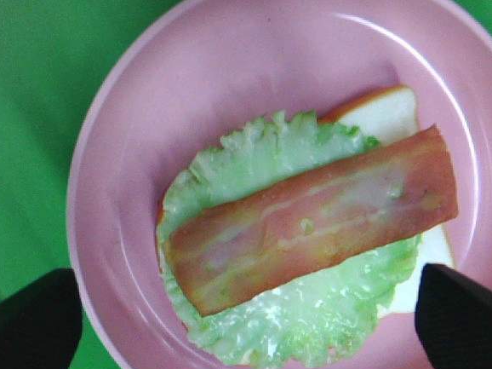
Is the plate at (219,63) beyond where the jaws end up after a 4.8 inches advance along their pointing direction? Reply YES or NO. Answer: NO
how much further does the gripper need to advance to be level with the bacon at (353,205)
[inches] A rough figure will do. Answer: 2
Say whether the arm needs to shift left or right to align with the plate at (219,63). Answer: left
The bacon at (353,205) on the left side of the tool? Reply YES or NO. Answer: NO
